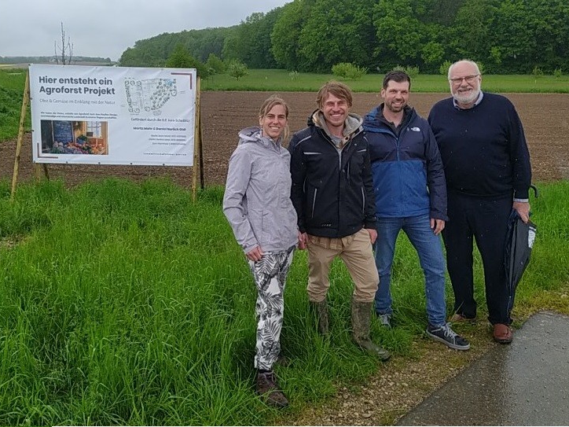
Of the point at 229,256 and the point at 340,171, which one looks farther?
the point at 229,256

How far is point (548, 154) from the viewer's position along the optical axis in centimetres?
1510

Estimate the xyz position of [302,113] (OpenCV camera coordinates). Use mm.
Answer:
(979, -5293, 28568)

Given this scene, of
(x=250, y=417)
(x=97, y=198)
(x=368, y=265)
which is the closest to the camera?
(x=250, y=417)

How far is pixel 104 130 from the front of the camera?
307 inches

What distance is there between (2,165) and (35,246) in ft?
25.3

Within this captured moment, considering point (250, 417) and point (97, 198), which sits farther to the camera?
point (97, 198)

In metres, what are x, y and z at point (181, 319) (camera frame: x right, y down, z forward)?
(-0.70, 0.73, 3.68)

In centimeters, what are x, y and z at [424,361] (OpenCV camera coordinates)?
(101, 107, 390)

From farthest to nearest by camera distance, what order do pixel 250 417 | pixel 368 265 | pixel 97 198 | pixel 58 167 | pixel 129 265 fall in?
pixel 58 167 > pixel 97 198 > pixel 129 265 > pixel 368 265 > pixel 250 417

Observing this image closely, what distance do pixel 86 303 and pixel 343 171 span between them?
199 centimetres

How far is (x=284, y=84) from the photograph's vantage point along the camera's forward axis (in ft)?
197

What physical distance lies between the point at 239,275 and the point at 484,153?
7.17 ft

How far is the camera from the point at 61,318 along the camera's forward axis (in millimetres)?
3656

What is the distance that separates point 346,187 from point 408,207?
65cm

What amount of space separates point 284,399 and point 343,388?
475 mm

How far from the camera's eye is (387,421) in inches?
124

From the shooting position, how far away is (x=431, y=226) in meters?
4.01

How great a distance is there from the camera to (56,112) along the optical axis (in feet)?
25.5

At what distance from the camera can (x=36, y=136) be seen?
7.88m

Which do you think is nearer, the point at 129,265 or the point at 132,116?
the point at 129,265

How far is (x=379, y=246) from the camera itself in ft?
13.5

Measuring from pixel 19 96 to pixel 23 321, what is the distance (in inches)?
923
